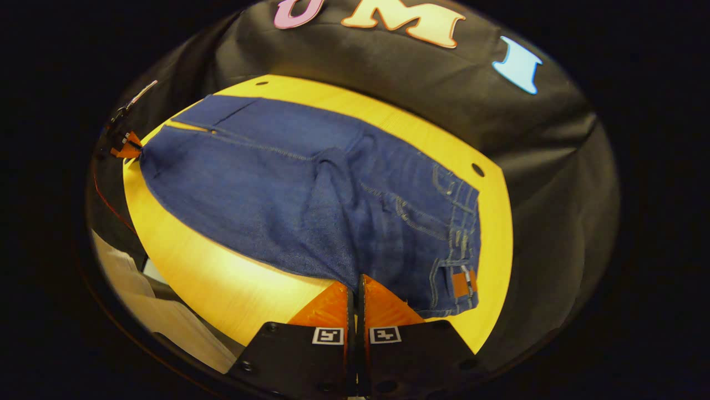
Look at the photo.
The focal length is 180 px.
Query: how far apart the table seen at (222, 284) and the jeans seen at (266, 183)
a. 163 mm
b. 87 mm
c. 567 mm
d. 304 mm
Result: a
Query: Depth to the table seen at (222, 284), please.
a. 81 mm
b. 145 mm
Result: b
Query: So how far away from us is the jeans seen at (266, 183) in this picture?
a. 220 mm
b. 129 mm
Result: a
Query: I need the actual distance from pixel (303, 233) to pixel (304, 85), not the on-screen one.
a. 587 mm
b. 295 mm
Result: a
